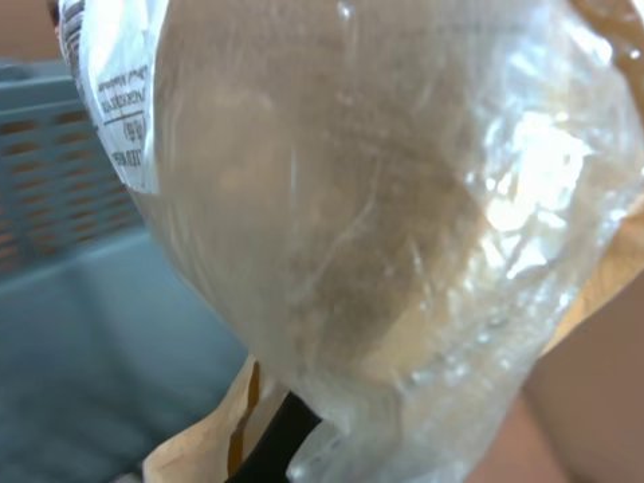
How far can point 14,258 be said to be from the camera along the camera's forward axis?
1.413 feet

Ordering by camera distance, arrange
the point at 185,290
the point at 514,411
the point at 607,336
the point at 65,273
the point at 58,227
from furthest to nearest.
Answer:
the point at 514,411, the point at 607,336, the point at 185,290, the point at 65,273, the point at 58,227

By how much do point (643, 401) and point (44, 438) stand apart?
2.334ft

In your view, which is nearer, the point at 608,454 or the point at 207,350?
the point at 207,350

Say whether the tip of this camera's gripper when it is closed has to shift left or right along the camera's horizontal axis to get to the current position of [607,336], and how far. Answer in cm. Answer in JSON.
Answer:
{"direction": "right", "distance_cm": 39.8}

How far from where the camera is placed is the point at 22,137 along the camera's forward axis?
32.1 cm

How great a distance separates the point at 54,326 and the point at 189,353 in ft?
0.45

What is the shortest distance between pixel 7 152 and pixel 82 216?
12.3cm

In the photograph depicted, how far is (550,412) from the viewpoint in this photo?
686mm

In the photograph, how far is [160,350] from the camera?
481 mm

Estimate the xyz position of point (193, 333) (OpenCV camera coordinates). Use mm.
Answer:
(-147, 106, 505)

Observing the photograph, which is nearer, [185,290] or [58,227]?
[58,227]

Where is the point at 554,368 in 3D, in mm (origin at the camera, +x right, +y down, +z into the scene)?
(365, 199, 667)

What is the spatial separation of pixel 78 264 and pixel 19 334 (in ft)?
0.29

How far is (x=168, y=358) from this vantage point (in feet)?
1.58

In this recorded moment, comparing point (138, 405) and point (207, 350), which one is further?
point (207, 350)

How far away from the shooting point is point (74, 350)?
0.45 m

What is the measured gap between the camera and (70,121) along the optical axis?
333mm

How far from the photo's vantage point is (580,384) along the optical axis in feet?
2.09

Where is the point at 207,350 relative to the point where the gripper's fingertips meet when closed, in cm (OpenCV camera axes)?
(-13.3, 9.1, 40.7)

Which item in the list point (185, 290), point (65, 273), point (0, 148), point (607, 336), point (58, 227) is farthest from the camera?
point (607, 336)

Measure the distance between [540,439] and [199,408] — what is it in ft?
1.79

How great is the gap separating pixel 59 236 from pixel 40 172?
10.7cm

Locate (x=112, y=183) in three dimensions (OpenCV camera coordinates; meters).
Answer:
(-0.202, -0.056, 0.424)

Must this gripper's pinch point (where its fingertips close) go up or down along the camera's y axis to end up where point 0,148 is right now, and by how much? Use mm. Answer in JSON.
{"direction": "up", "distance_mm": 101}

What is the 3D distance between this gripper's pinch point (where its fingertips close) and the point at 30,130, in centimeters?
33.1

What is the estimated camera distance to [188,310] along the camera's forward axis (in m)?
0.51
